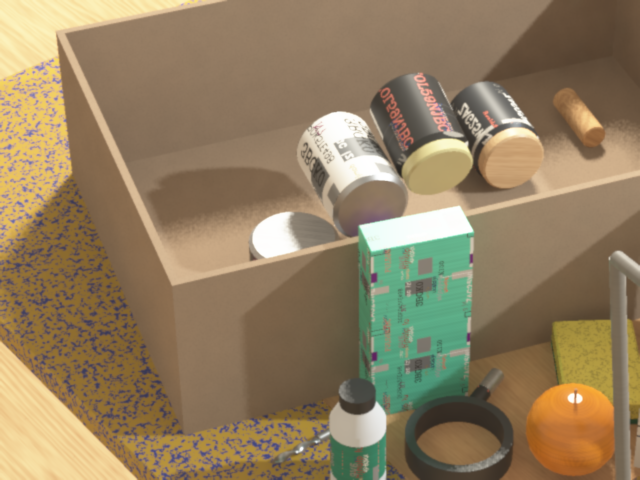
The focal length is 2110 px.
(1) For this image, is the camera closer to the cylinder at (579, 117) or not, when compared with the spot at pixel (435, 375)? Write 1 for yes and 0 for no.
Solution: 0
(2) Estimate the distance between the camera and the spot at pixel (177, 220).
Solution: Looks like 2.05m.
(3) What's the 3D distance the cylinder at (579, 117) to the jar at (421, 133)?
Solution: I'd say 0.27m.
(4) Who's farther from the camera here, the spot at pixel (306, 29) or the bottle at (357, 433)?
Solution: It's the spot at pixel (306, 29).
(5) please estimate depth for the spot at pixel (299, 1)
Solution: That's 2.07m.
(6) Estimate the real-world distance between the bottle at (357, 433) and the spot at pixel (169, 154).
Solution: Estimated: 0.52m.
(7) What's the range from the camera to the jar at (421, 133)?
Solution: I'd say 1.91m.
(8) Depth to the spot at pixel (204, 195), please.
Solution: The camera is 2.08m from the spot at pixel (204, 195).
